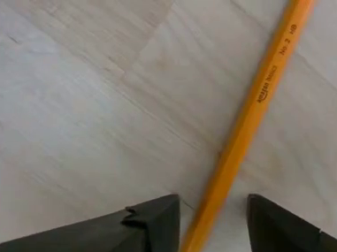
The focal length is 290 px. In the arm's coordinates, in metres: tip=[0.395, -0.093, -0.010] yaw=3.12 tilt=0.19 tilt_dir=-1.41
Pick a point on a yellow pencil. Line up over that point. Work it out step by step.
Yellow pencil: pixel (242, 145)
Going straight down, the gripper lands at: (214, 212)
Error right in the image: about 0.009 m
Error up in the image: about 0.025 m
Image right, in the arm's axes = (cos(yaw), sin(yaw)) = (cos(3.12), sin(3.12)) = (-1.000, 0.022)
Image up, in the arm's axes = (-sin(yaw), cos(yaw)) = (-0.022, -1.000)
Move = error right * image right + error up * image up = 0.009 * (-1.000, 0.022) + 0.025 * (-0.022, -1.000) = (-0.010, -0.025) m
Target = tip + move = (0.395, -0.093) + (-0.010, -0.025) = (0.385, -0.118) m
Distance to move = sqrt((-0.010)^2 + (-0.025)^2) = 0.027 m
Lined up before moving (within 0.02 m)? 0.027 >= 0.02, so no
